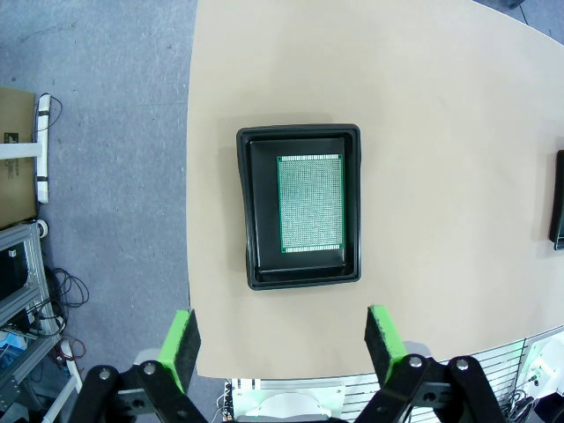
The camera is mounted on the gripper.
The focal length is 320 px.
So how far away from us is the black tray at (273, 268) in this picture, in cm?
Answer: Close to 40.0cm.
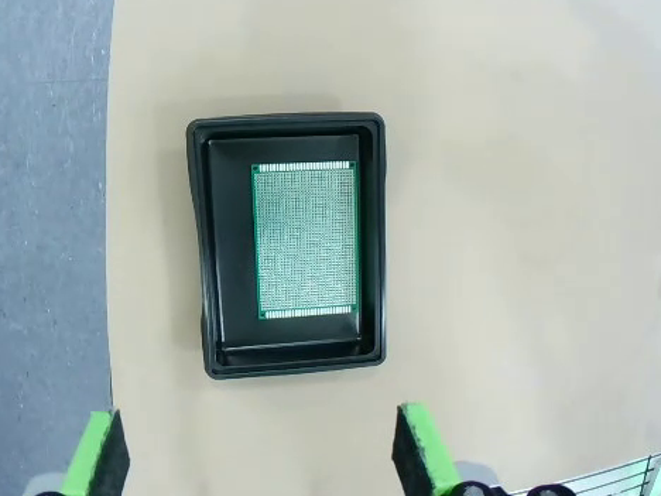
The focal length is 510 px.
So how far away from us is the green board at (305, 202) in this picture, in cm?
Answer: Close to 38.1cm.
